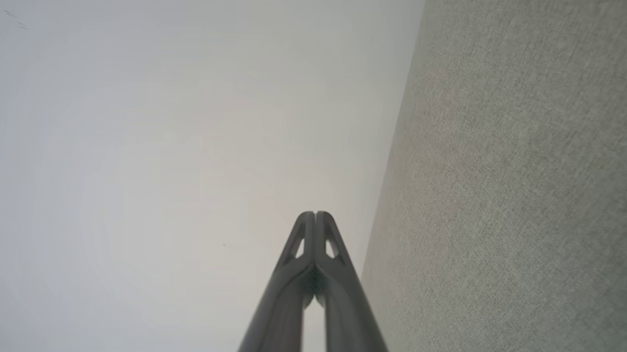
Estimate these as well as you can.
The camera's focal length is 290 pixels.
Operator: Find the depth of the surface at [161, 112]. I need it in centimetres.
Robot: 51.1 centimetres
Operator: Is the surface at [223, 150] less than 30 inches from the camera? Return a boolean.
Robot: True
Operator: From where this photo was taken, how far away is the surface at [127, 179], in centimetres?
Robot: 56.1 centimetres
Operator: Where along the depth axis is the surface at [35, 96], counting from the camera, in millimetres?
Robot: 477 millimetres
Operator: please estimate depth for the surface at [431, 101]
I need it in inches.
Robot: 11.0 inches
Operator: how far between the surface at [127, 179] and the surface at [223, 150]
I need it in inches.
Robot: 7.8 inches
